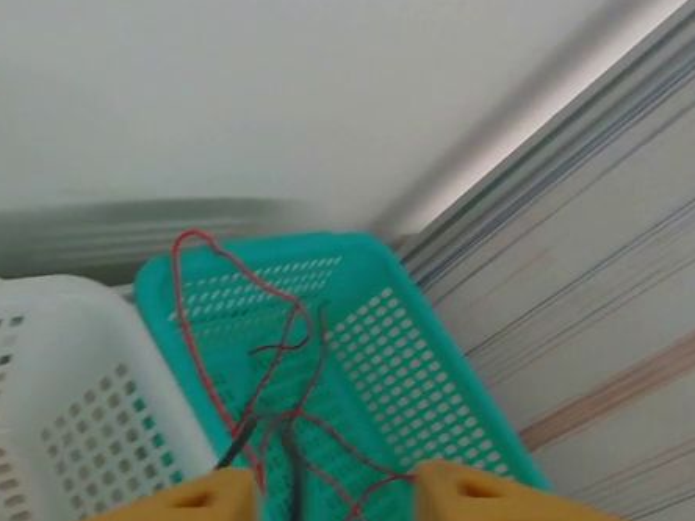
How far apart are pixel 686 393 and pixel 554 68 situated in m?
0.36

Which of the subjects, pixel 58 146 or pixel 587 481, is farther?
pixel 587 481

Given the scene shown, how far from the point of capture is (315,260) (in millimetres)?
485

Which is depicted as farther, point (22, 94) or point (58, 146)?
point (58, 146)

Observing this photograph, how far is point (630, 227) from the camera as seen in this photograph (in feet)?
2.07

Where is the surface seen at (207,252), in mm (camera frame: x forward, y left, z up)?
(386, 89, 5)

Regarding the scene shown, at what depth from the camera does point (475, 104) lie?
64.2 centimetres

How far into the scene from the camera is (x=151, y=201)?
0.48 metres

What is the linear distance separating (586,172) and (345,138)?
0.887 feet

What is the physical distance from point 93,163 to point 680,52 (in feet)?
1.75

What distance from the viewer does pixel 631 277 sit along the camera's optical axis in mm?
634

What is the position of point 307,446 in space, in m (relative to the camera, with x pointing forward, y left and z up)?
(0.482, 0.032, -0.148)

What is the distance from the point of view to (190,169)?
0.47 m

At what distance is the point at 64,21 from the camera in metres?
0.30

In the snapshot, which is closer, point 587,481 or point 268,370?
point 268,370

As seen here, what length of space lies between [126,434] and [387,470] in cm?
24.6

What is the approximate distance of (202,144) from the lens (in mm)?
448
